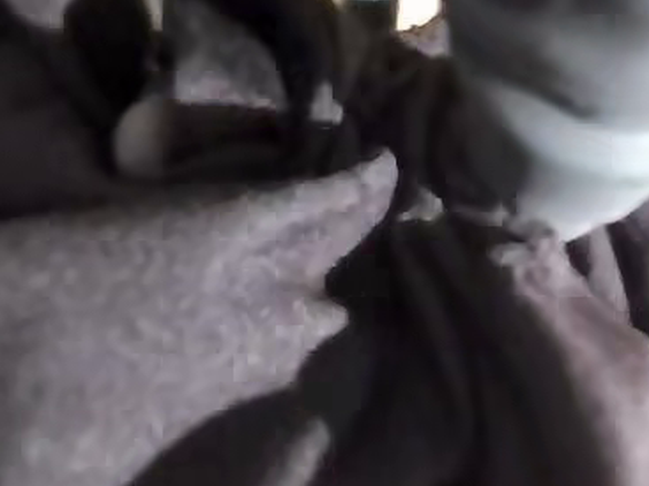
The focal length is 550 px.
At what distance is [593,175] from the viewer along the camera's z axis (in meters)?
0.081

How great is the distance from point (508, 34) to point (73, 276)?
0.201 ft

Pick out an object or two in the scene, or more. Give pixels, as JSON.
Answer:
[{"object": "dark cloth", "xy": [154, 370]}]

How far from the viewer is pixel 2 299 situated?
2.62 inches

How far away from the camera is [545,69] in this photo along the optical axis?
7.0 centimetres

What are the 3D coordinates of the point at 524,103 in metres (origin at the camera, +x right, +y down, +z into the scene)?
(0.027, -0.019, 0.077)

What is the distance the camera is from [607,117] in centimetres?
7.4

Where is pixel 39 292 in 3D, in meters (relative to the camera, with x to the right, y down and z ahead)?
(-0.036, 0.006, 0.067)

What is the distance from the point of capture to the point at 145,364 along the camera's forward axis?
0.226 feet

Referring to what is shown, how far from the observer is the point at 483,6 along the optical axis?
69mm

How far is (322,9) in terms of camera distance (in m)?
0.090

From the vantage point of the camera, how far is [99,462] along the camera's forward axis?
0.065 meters
